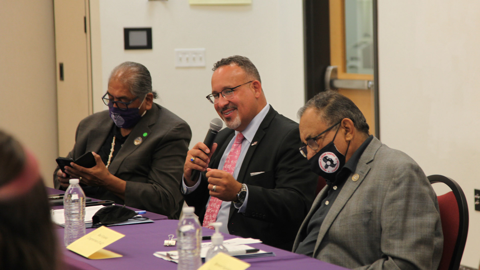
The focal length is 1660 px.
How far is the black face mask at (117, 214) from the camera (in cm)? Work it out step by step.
Edges: (92, 225), (137, 214)
True size: about 20.0 cm
Size in the image = sqrt((137 - 92)^2 + (225 - 214)^2) = 46 px
Distance from the camera = focal length * true size / size in the image = 1660 * 20.0 / 46 = 721.7 cm
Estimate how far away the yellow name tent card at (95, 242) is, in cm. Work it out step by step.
Edges: (66, 247), (124, 235)
True size: about 22.9 cm
Size in the image = sqrt((124 - 66)^2 + (247 - 235)^2) = 59 px
Distance from the camera = focal length * true size / size in the image = 1660 * 22.9 / 59 = 644.3 cm
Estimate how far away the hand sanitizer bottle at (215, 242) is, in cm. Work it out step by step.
Edges: (220, 222), (205, 263)
True size: about 14.5 cm
Size in the image = sqrt((220 - 205)^2 + (263 - 222)^2) = 44 px
Distance from the camera = focal length * true size / size in the image = 1660 * 14.5 / 44 = 547.0 cm
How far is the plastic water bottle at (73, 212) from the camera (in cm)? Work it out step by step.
Edges: (74, 178), (75, 240)
True size: about 26.3 cm
Size in the image = sqrt((75 - 74)^2 + (240 - 178)^2) = 62 px
Distance from the camera = focal length * true size / size in the image = 1660 * 26.3 / 62 = 704.2 cm
